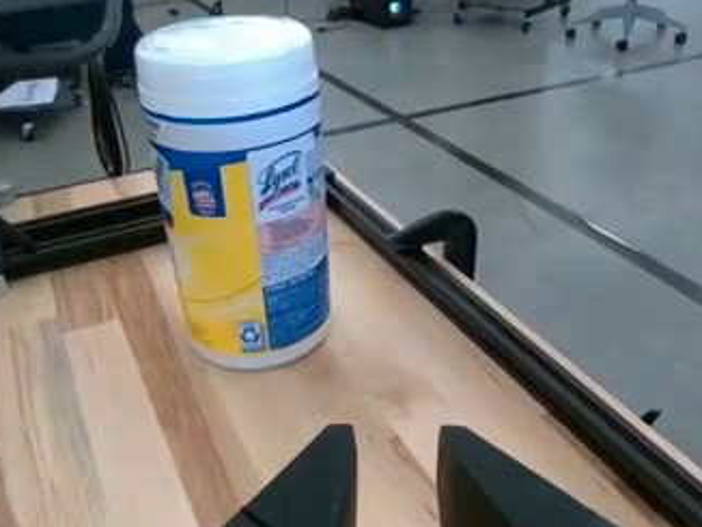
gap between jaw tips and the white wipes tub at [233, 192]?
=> Roughly 31.9 cm.
